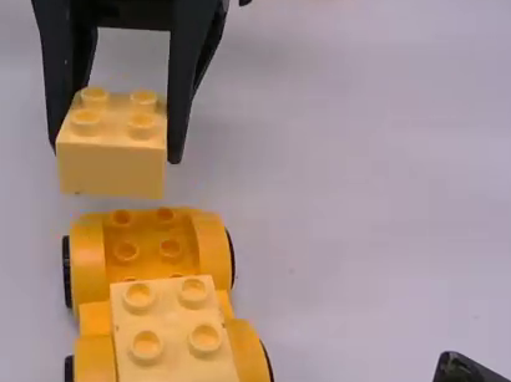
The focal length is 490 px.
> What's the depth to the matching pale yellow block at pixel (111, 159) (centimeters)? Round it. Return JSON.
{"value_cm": 14}
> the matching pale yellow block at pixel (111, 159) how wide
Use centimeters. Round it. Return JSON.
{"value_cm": 3}
